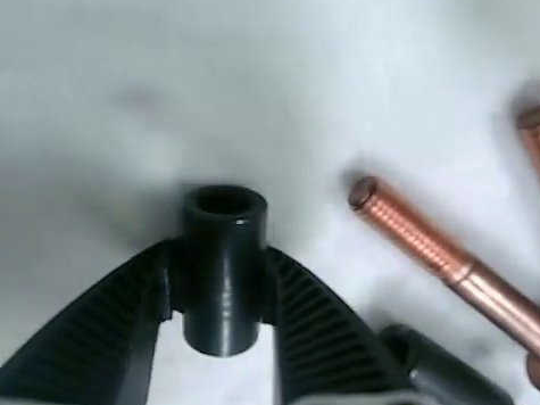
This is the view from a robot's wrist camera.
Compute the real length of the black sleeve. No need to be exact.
About 4 cm, I think.

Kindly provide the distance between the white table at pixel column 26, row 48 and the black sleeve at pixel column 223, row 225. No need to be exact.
Estimated: 5 cm.

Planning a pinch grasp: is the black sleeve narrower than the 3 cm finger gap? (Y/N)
Y.

